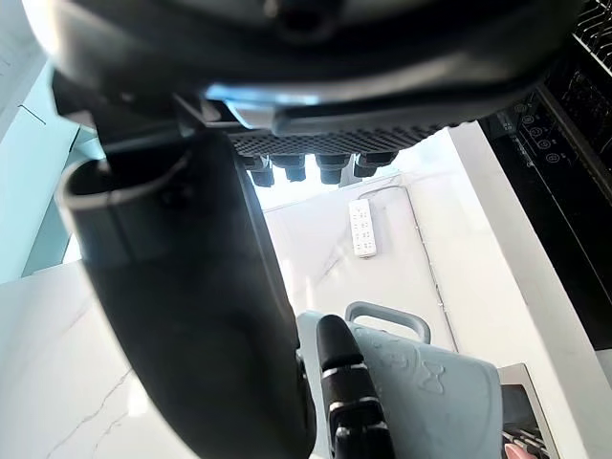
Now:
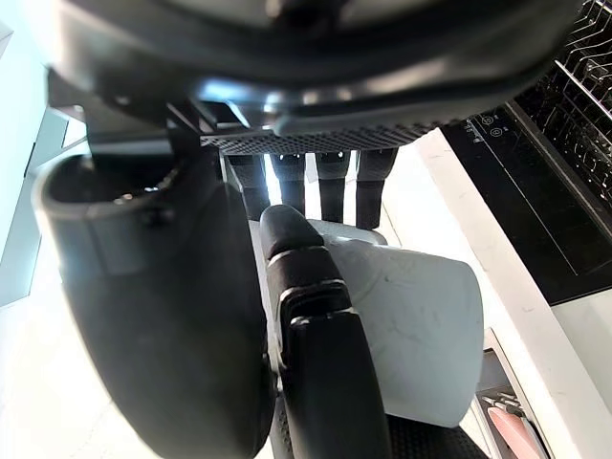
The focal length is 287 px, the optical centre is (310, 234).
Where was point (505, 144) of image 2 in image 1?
[561, 171]
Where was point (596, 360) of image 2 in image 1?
out of view
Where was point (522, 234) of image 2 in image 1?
[570, 269]
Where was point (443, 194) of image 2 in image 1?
[487, 216]
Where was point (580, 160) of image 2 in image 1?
out of view
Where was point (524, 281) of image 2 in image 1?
[569, 321]
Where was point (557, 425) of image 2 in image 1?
out of view
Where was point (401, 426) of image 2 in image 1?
out of view
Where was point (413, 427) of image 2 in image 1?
out of view
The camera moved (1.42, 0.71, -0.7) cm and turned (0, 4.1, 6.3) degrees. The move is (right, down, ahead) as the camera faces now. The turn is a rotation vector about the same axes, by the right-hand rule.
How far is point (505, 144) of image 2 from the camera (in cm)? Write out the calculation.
Same point in image 1: (561, 171)
Lens distortion: small
With the camera's turn undone = (561, 171) rotated by (0, -4.1, -6.3) degrees = (519, 150)
Parallax in x = 519 − 505 = 14 px
Pixels from centre = 519 − 310 = 209 px
Depth = (focal length × move right − pixels from centre × move ahead) / parallax = (287 × 1.42 − 209 × (-0.7)) / 14 = (407.54 − (-146.3)) / 14 = 553.84 / 14 = 39.6 cm
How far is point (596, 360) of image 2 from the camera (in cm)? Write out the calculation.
Same point in image 1: out of view, so can't triangulate
Estimated depth ≈ 27.2 cm
